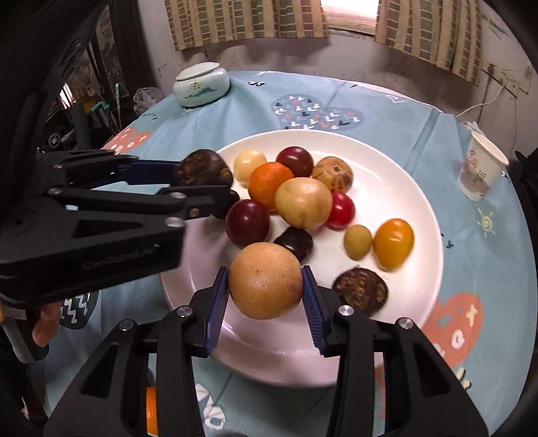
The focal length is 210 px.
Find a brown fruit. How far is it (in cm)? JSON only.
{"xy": [264, 275], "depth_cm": 10.7}
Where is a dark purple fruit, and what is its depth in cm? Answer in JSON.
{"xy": [361, 288], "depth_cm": 12.9}
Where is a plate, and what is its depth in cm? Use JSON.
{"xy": [277, 352], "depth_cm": 12.5}
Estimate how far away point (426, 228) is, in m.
0.149
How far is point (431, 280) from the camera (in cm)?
12.0
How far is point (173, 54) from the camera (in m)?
0.937
